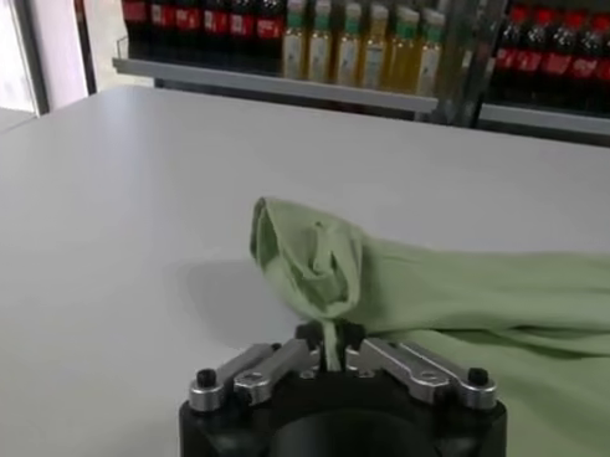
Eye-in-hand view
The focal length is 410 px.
> Which is further into the scene, the spot at pixel <145, 210> or the spot at pixel <32, 58>?
the spot at pixel <32, 58>
> How far off is the spot at pixel <420, 275> from whoever took this picture (centimeters)?
approximately 28.7 cm
> From the camera, how far is the spot at pixel <506, 265> (centimeters)?
approximately 30.8 cm
> Which is the more faraway one, the spot at pixel <331, 56> or the spot at pixel <189, 325>?
the spot at pixel <331, 56>
